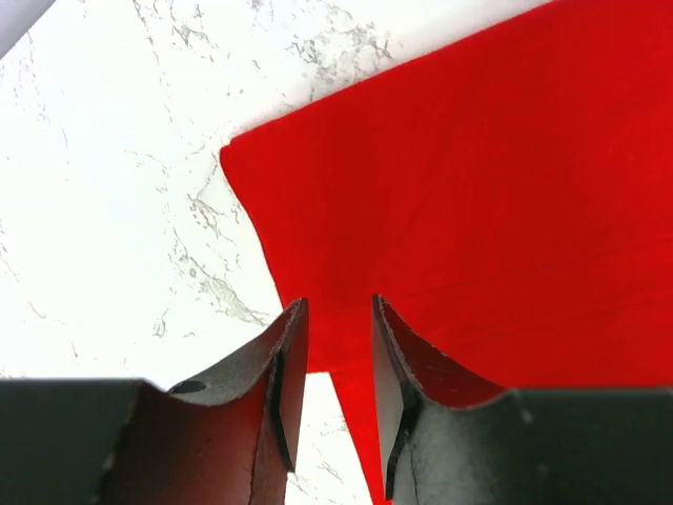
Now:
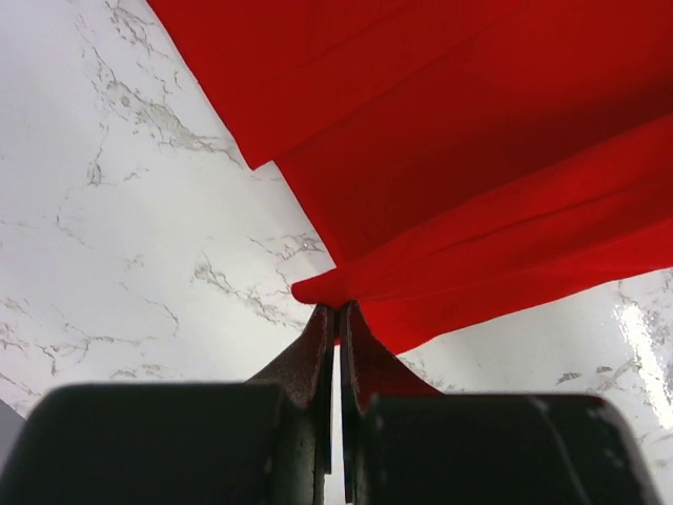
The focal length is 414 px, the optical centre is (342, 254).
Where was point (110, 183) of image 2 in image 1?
[171, 337]
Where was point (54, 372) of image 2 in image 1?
hidden
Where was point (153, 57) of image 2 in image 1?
[219, 240]
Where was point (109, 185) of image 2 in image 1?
[170, 339]
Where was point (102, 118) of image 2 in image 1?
[172, 283]
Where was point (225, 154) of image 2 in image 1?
hidden
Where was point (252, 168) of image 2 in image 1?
hidden
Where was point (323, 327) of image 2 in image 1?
on the gripper
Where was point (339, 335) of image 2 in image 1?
on the gripper
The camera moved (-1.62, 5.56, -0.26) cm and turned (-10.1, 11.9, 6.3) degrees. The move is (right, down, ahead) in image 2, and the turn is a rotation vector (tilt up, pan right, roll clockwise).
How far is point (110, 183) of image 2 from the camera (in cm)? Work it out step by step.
In image 1: (171, 337)
Lens distortion: small
Corrected for the turn = (171, 337) rotated by (10.1, -11.9, -6.3) degrees = (73, 293)
Parallax in y = 293 - 183 = 110 px
Pixels from centre = 293 - 254 = 39 px
Depth = (focal length * move down - pixels from centre * move ahead) / parallax = (414 * 5.56 - 39 * (-0.26)) / 110 = (2301.84 - (-10.14)) / 110 = 2311.98 / 110 = 21.0 cm
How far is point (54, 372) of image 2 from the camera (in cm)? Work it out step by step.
In image 1: hidden, so can't triangulate
Depth by eye ≈ 27.0 cm
